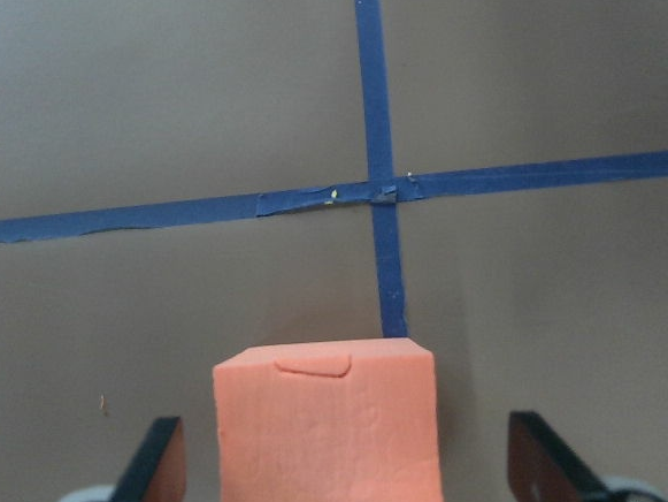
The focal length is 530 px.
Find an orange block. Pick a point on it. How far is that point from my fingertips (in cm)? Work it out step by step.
Where the fingertips would meet: pixel (342, 426), depth ≈ 16.0 cm
Orange block: pixel (327, 423), depth ≈ 14.4 cm
Forward = object depth - fingertip depth = 14.4 - 16.0 = -1.6 cm
Right of the fingertips ≈ -0.5 cm
Down from the fingertips ≈ -0.7 cm
Distance = √(forward² + right² + down²) = √((-1.6)² + (-0.5)² + (-0.7)²) = 1.8 cm
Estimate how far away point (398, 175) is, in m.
0.21
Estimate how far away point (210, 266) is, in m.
0.21
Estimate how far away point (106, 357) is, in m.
0.21
